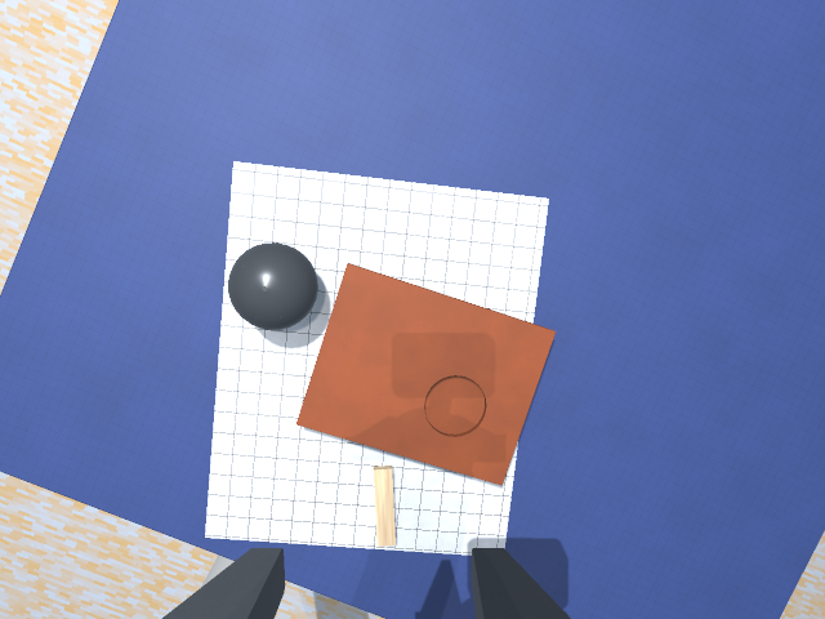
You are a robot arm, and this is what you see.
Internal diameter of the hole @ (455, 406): 5.2 centimetres
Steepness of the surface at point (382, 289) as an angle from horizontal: 0 deg
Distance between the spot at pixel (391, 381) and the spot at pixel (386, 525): 13.0 centimetres
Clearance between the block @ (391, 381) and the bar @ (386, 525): 1.8 centimetres
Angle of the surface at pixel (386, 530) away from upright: 90 deg
